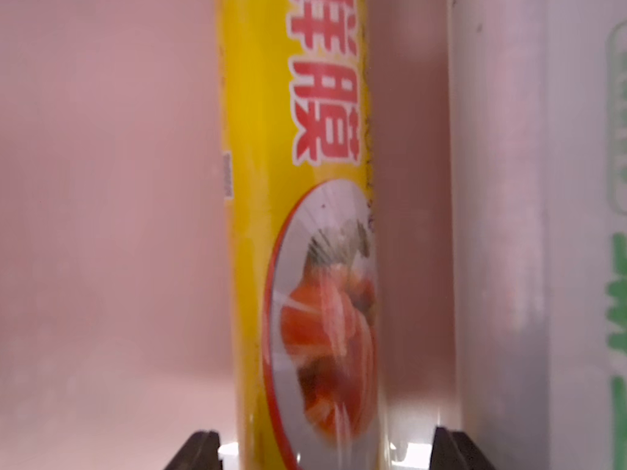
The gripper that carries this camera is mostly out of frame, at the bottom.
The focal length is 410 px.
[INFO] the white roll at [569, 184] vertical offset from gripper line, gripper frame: up 6.0 centimetres
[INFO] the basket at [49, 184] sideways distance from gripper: left 9.7 centimetres
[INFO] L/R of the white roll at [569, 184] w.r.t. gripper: right
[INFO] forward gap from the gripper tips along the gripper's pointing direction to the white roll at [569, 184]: 1.1 centimetres
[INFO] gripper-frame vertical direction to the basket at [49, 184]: up
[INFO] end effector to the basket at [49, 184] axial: 7.1 centimetres
